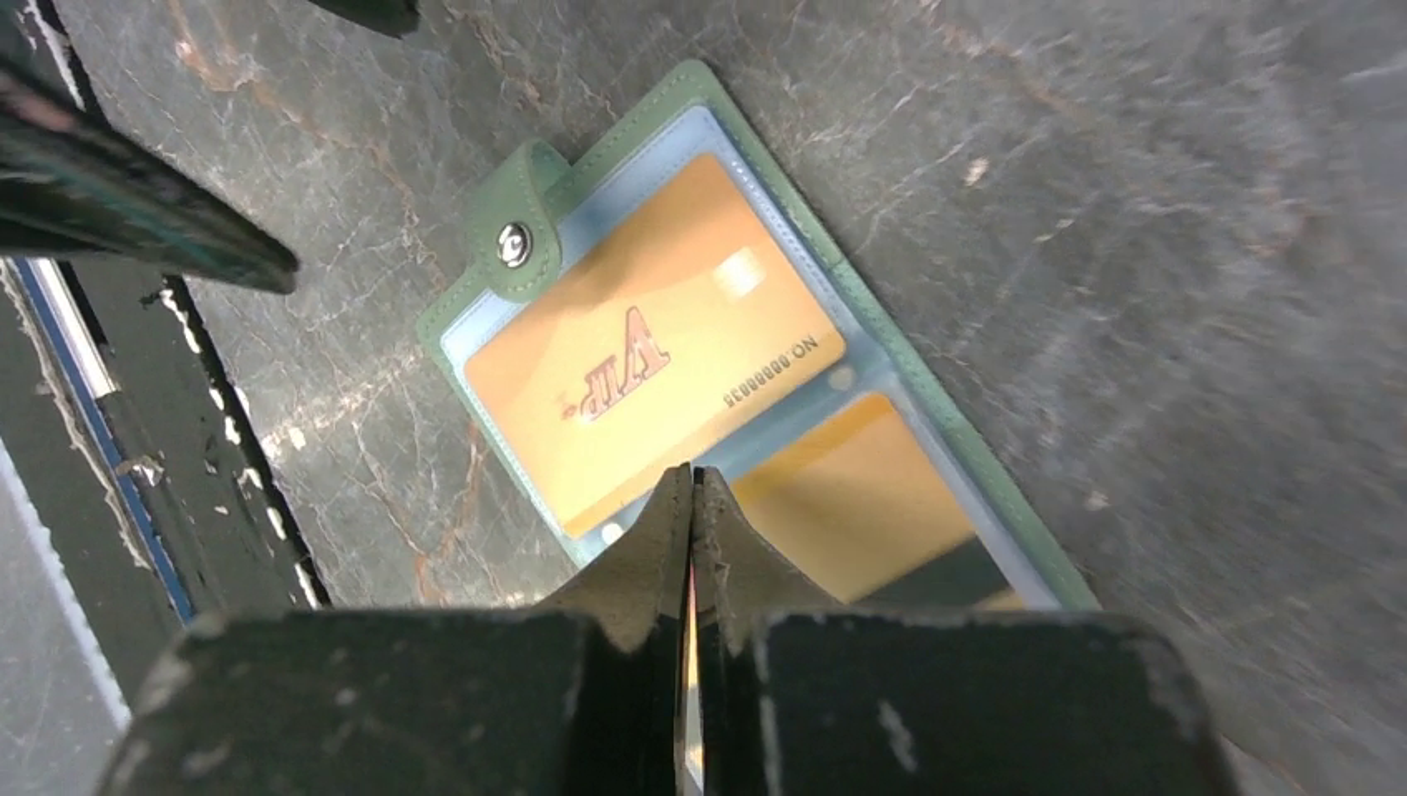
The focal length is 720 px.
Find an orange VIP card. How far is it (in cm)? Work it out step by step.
Location: (676, 332)
Opposite edges: (582, 259), (711, 444)
Apparent size = sqrt((711 - 582)^2 + (444 - 259)^2) = 226 px
Real size: about 5.3 cm
Depth = focal length * real size / apparent size = 720 * 5.3 / 226 = 16.9 cm
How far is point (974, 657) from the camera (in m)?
0.03
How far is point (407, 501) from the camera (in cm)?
21.3
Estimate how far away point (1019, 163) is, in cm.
14.4
